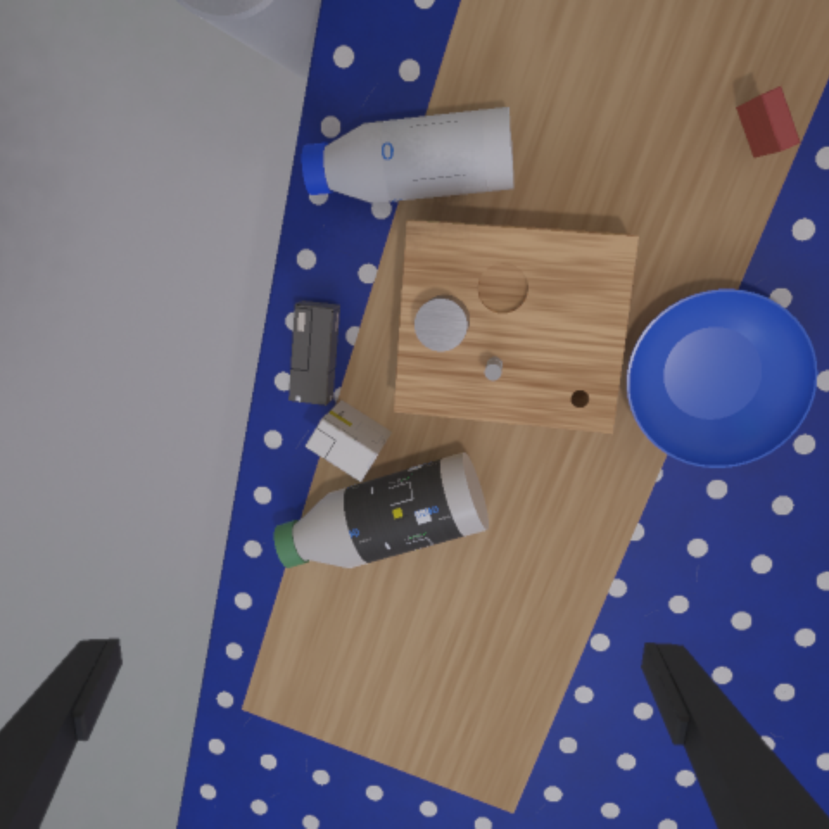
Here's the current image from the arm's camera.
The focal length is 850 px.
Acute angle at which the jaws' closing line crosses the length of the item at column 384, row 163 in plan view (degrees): 6 deg
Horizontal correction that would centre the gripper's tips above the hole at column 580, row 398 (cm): 6.4 centimeters
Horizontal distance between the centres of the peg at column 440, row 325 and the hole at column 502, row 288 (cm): 3.8 centimeters
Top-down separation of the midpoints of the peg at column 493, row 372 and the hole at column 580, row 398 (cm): 5.3 centimeters
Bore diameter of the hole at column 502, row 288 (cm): 2.9 centimeters
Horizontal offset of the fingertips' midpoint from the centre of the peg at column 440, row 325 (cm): 2.8 centimeters
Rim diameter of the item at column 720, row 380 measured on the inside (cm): 10.6 centimeters
